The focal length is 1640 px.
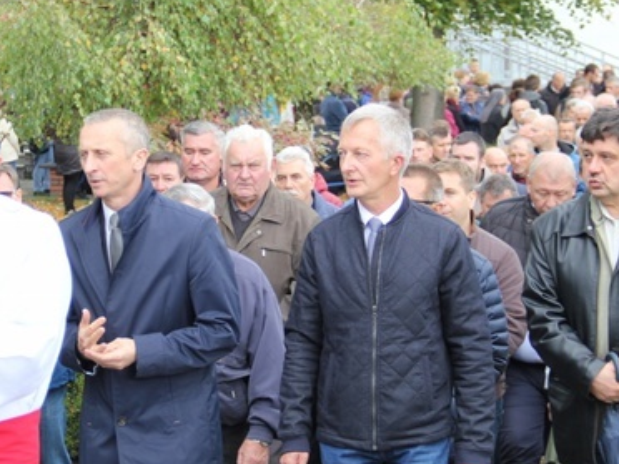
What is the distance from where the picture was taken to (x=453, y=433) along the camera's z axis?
227 inches

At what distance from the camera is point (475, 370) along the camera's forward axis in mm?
5624

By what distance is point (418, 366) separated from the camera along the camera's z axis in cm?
555

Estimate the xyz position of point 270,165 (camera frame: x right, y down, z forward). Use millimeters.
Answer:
(-194, -330, 8129)

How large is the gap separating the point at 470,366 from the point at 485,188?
3580 millimetres

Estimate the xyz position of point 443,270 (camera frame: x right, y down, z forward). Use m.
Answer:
(0.46, 0.13, 5.60)

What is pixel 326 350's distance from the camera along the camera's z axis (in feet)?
18.7

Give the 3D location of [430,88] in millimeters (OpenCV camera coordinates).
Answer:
(1973, -2342, 26900)

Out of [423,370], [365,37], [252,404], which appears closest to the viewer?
[423,370]

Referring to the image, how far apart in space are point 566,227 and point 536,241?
133mm

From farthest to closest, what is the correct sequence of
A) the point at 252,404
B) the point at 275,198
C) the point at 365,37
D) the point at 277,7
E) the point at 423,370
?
1. the point at 365,37
2. the point at 277,7
3. the point at 275,198
4. the point at 252,404
5. the point at 423,370

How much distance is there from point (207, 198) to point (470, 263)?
1.67m

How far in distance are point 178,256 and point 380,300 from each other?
0.72 metres

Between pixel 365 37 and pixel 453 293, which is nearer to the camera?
pixel 453 293

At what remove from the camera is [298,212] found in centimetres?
814

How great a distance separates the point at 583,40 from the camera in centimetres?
4179

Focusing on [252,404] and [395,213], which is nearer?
[395,213]

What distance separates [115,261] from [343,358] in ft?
2.84

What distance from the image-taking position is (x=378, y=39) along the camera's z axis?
21.7m

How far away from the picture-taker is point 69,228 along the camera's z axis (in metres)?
5.83

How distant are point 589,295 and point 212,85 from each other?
8037mm

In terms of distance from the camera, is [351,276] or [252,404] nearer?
[351,276]

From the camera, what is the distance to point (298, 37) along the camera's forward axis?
45.4 ft
